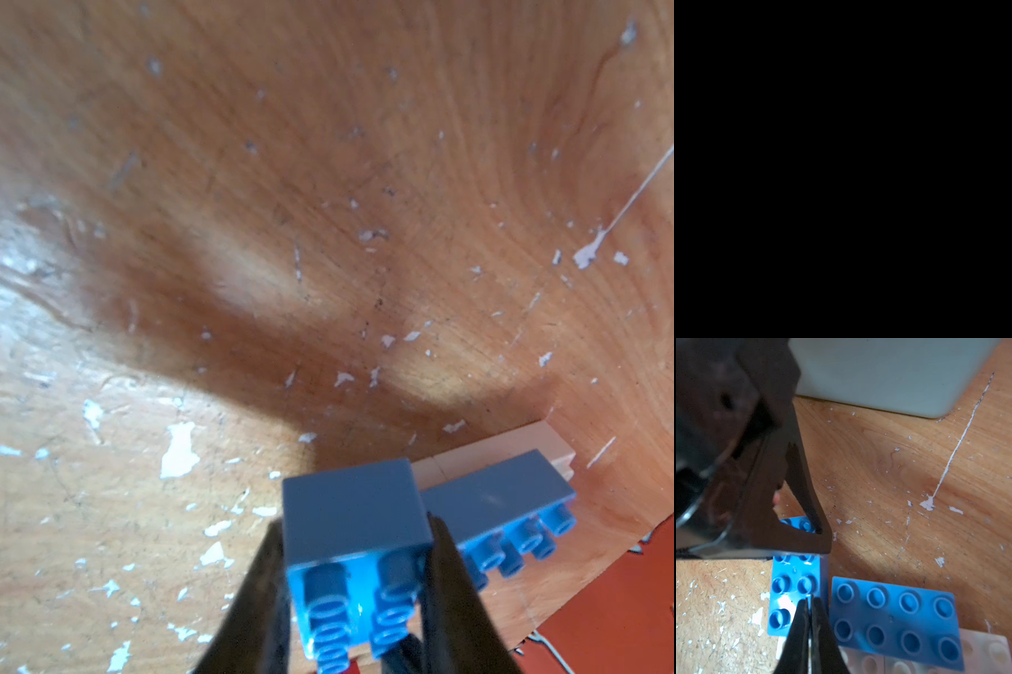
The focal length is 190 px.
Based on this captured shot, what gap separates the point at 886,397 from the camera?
0.19 metres

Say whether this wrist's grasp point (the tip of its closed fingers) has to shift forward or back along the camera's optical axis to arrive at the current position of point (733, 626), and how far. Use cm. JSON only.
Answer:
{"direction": "forward", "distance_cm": 3.4}

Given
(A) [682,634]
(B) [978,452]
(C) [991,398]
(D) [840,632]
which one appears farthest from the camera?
(C) [991,398]

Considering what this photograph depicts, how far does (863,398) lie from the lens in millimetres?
201

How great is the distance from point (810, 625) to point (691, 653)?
11.4 cm

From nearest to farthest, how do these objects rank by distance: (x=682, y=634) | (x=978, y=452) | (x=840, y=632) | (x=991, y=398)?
(x=840, y=632), (x=682, y=634), (x=978, y=452), (x=991, y=398)

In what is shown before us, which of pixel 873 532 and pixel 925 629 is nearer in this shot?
pixel 925 629

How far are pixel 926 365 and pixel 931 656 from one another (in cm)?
18.2

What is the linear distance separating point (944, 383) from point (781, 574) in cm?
18.9

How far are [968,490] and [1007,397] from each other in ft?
0.37

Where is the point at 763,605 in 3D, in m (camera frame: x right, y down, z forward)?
(-0.061, 0.070, 0.135)

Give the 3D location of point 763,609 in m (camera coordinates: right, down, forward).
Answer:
(-0.061, 0.072, 0.134)

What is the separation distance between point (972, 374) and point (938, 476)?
0.07 meters

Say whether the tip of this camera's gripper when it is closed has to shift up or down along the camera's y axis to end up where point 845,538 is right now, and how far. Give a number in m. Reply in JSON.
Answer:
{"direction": "up", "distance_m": 0.025}

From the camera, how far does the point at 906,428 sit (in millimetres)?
202

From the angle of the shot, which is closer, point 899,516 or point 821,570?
point 821,570

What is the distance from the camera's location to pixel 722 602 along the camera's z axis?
5.29 inches

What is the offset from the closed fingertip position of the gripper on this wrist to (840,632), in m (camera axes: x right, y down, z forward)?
(0.014, 0.014, 0.009)

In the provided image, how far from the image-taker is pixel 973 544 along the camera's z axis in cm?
15.9

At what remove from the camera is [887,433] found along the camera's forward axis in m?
0.20

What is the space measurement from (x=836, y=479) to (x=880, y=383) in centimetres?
9.2

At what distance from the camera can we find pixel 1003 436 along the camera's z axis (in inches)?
7.82

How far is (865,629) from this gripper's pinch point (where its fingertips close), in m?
0.03

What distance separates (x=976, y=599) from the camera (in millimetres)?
144

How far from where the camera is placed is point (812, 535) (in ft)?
0.31

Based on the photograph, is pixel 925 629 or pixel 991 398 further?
pixel 991 398

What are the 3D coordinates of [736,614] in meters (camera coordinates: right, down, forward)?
(-0.081, 0.077, 0.132)
